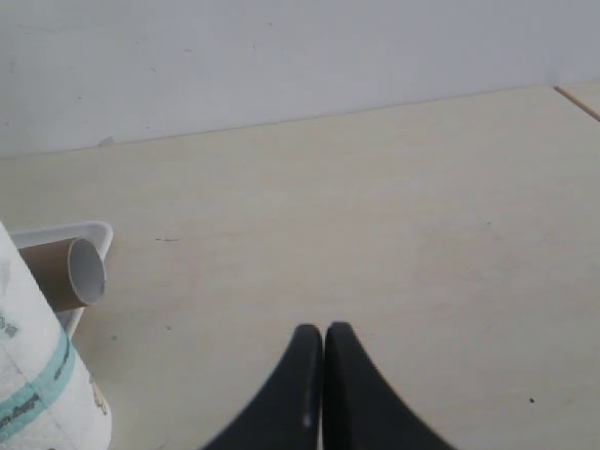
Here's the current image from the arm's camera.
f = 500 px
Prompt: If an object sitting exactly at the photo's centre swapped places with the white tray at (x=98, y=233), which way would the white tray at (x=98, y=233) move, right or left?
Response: right

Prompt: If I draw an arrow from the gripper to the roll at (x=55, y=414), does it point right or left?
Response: left

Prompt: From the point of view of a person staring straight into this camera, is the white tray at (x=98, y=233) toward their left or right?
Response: right

